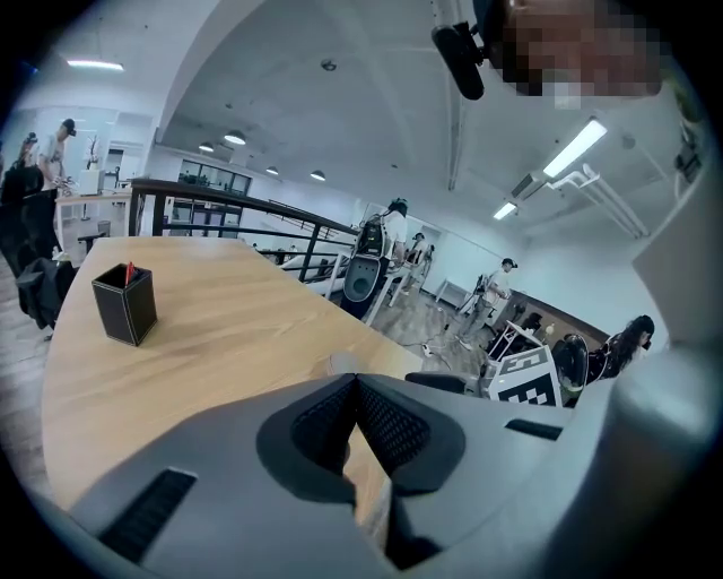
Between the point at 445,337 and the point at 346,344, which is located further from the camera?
the point at 445,337

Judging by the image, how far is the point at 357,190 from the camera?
515.3 centimetres

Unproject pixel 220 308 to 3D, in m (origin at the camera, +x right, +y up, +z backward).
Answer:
(-0.361, -0.052, -0.376)

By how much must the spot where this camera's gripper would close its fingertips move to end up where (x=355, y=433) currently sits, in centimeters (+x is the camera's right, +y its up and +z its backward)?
(-1.3, -19.1, -12.5)

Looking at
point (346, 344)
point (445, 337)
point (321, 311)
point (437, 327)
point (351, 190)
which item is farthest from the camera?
point (351, 190)

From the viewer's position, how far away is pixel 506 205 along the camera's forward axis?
2.780 metres

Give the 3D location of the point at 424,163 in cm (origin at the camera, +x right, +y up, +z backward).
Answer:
(175.3, 334.1, -378.9)

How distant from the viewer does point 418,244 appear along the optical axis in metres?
3.952

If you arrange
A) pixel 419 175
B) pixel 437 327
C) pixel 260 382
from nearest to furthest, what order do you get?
1. pixel 260 382
2. pixel 437 327
3. pixel 419 175

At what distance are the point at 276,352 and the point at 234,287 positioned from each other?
0.300m

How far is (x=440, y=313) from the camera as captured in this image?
389.3 cm

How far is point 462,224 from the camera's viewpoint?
4.504m

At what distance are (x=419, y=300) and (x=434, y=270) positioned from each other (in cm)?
140.8

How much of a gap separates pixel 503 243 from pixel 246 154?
8.894 meters

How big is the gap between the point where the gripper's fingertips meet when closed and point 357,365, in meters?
0.249

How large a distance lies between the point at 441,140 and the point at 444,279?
3.748 metres

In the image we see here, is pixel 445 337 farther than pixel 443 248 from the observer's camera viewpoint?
No

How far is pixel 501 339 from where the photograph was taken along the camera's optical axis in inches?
101.68

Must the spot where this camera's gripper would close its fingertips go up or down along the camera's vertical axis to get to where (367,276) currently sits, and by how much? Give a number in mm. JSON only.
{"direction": "up", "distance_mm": 161}

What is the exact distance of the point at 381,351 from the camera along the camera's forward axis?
1.606ft

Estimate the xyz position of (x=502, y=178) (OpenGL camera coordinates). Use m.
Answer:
(3.114, 2.395, -2.653)

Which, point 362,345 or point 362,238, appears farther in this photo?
point 362,238

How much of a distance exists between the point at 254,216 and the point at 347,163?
4.551m

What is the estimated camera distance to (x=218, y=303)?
1.265 ft

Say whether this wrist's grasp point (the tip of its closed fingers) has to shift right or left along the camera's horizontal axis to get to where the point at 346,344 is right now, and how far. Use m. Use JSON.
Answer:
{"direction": "left", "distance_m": 0.042}

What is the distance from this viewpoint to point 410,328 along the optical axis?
255.4 centimetres

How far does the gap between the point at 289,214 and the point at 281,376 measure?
1.403 metres
